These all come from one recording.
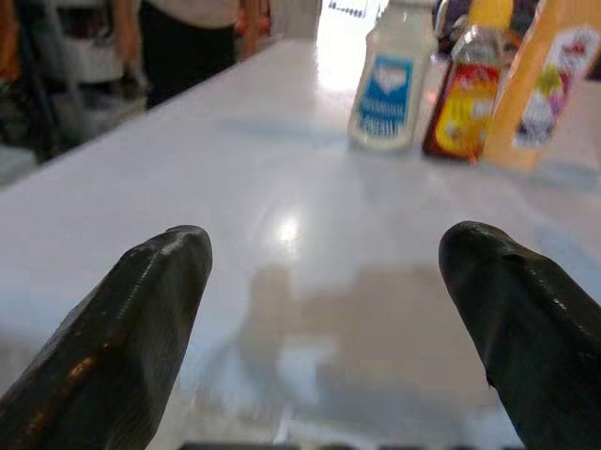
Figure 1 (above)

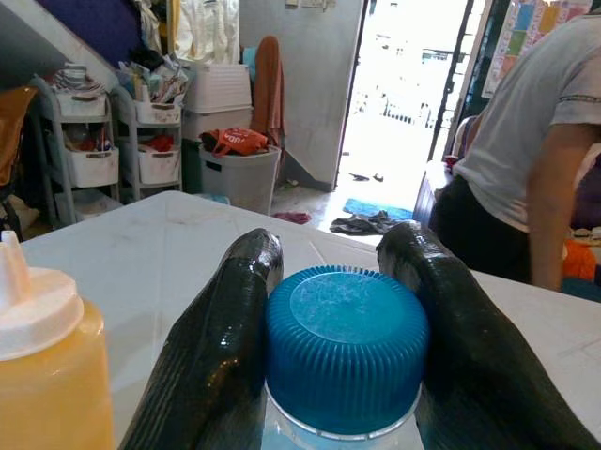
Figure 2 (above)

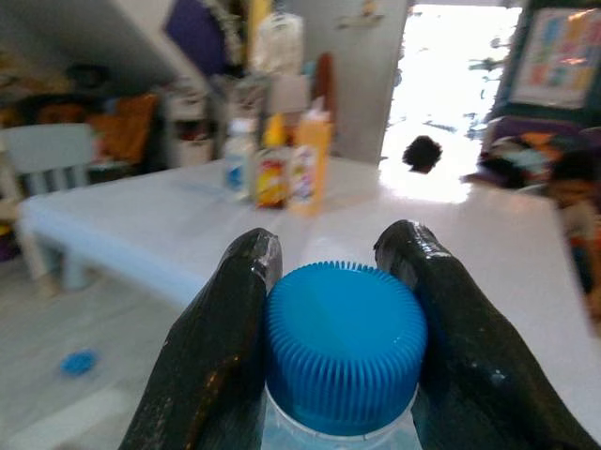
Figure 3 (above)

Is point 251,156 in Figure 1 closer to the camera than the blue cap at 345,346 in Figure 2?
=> No
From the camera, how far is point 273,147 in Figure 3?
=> Roughly 58.7 cm
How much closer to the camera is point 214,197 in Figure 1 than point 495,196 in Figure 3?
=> 61.2 cm
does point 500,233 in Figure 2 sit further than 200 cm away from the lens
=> No
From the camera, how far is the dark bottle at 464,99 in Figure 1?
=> Roughly 31.3 cm
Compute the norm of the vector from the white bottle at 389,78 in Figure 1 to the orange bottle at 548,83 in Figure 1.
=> Roughly 12.8 cm
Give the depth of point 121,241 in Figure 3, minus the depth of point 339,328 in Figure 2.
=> 41.2 cm
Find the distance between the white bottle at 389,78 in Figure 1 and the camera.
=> Roughly 30.4 cm
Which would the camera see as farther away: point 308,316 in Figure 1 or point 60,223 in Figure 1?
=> Point 60,223 in Figure 1
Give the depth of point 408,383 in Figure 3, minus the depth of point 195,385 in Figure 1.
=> -9.8 cm
